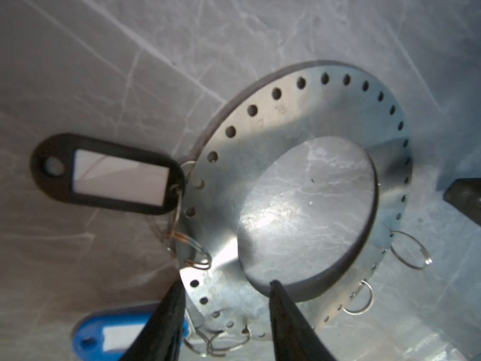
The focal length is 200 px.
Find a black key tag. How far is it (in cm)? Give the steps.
Location: (91, 172)
Edges: (100, 207), (113, 143)
Size in the image = √((113 − 100)² + (207 − 143)²) = 65 px
Actual size ≈ 2.3 cm
Distance = focal length × actual size ÷ size in the image = 200 × 2.3 ÷ 65 = 7.1 cm
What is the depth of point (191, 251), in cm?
9.1
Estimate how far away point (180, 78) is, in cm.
7.1
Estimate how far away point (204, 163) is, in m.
0.08
